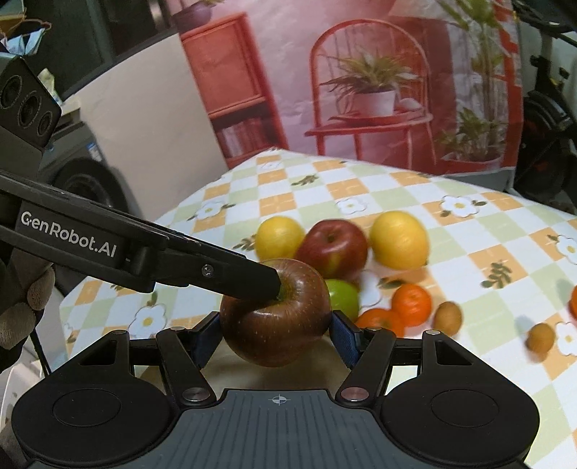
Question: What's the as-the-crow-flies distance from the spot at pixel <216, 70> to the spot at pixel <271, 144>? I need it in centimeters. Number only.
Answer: 30

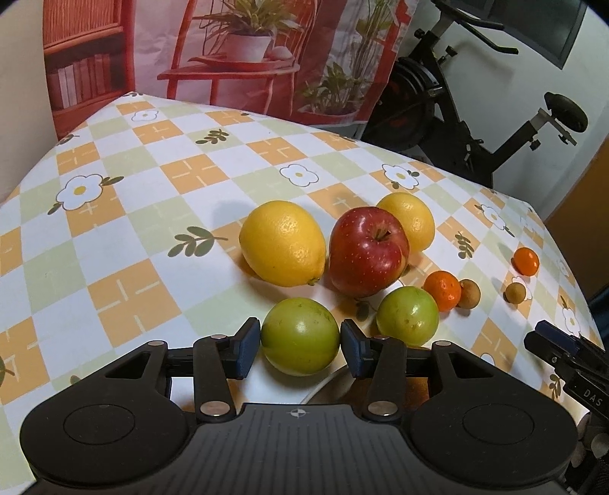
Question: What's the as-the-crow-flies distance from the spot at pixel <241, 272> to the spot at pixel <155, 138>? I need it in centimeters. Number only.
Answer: 22

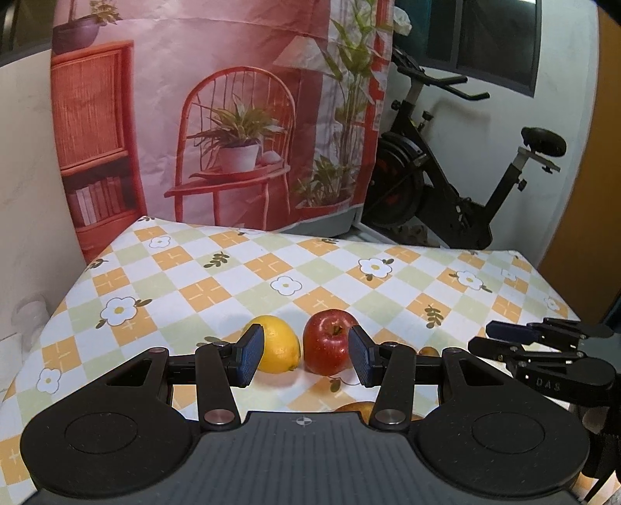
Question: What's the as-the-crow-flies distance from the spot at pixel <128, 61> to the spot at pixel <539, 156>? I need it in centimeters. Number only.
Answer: 139

